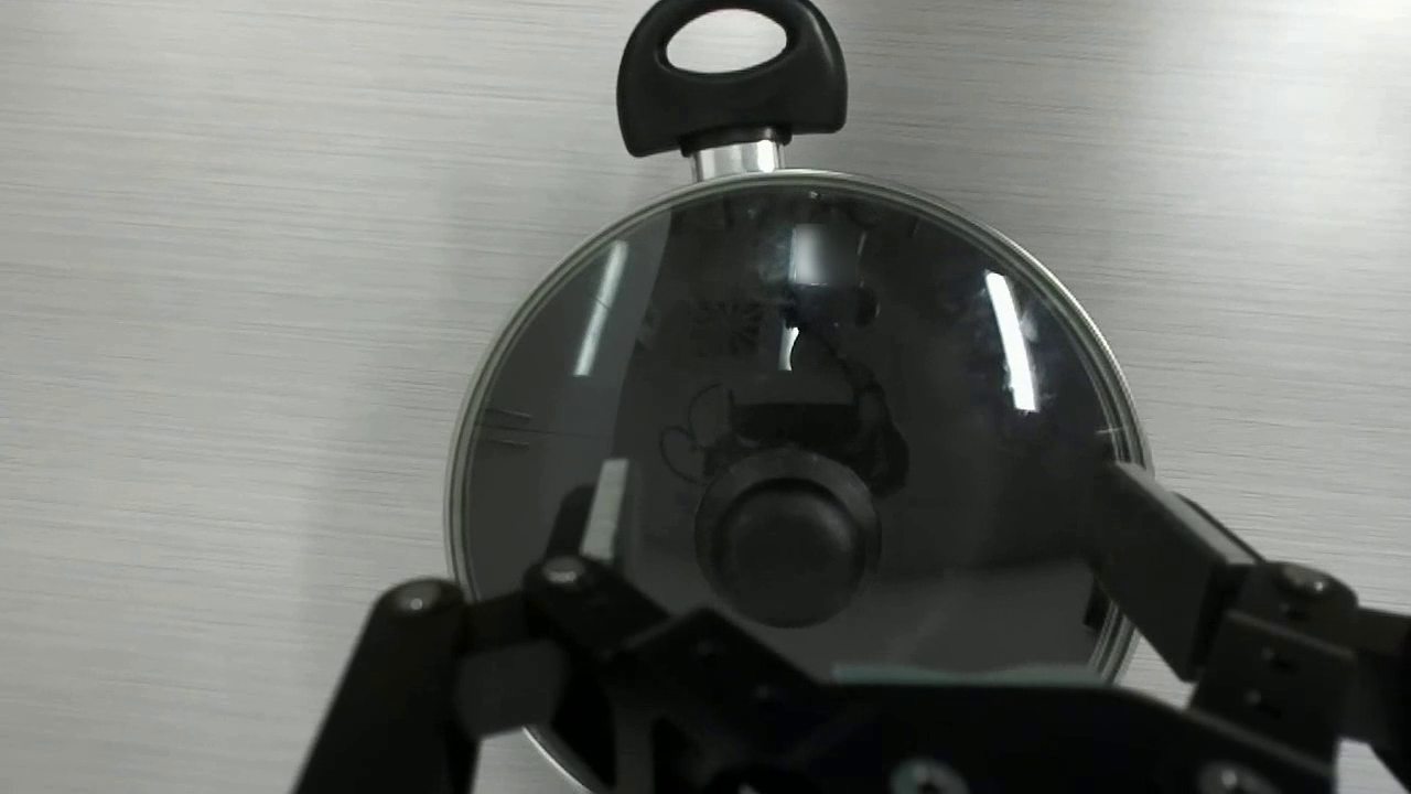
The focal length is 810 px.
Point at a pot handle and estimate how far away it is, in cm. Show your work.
Position in the image: (688, 111)
Edges: (617, 80), (845, 68)
Size in pixels = sqrt((845 - 617)^2 + (80 - 68)^2) = 228 px
Physical size: about 8.1 cm
Distance = focal length * physical size / size in pixels = 810 * 8.1 / 228 = 28.8 cm
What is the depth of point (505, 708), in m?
0.11
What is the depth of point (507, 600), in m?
0.12
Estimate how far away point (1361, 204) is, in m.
0.38
